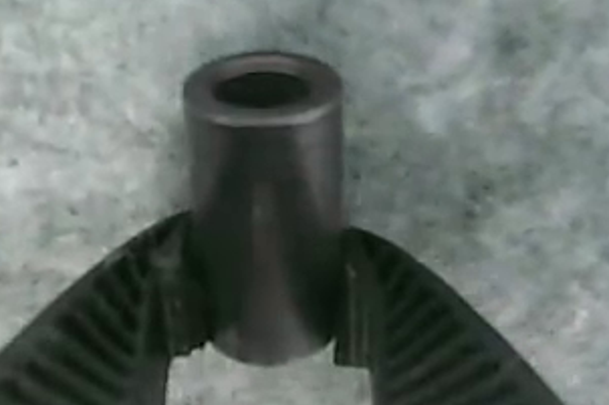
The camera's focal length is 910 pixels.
The length of the sleeve is about 39 millimeters.
By my estimate, the sleeve is 104 millimeters from the camera.
The physical width of the sleeve comes out to 18 millimeters.
